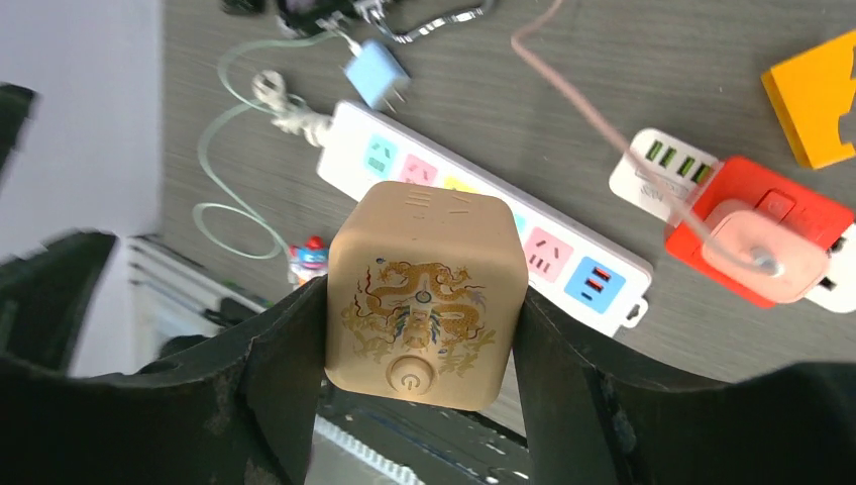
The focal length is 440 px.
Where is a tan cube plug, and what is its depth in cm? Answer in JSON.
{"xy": [429, 273], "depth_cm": 12.0}
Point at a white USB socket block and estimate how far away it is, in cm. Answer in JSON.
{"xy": [684, 167], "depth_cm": 28.0}
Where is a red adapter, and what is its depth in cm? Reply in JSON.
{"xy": [807, 212], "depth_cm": 20.5}
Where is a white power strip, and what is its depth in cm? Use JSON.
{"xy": [590, 275], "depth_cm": 32.1}
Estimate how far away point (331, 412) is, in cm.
52.3
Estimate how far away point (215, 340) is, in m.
0.09
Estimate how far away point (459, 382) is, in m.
0.13
